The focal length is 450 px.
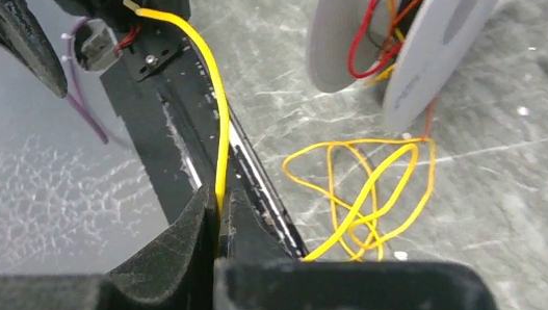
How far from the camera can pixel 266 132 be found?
0.471 metres

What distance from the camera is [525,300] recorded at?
37.4 cm

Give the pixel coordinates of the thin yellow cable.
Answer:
(222,110)

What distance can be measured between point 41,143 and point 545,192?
568 millimetres

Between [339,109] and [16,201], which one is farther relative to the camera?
[16,201]

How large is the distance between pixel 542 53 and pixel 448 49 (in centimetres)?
10.4

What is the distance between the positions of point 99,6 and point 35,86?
20.5 centimetres

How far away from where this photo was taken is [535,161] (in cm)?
38.4

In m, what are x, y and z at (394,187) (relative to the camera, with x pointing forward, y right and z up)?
(0.420, 0.108, -0.029)

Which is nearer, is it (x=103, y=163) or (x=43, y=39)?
(x=43, y=39)

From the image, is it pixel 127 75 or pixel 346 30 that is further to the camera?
pixel 127 75

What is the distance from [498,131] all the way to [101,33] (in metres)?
0.469

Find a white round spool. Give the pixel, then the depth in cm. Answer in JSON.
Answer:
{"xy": [428, 28], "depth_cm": 26.3}

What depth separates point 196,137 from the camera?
1.636 feet

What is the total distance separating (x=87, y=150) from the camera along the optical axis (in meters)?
0.549

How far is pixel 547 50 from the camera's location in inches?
15.42

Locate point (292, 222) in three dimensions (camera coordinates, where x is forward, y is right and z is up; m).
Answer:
(0.449, 0.017, -0.066)

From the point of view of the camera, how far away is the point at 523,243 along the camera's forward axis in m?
0.379

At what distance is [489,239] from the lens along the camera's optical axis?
0.388 m
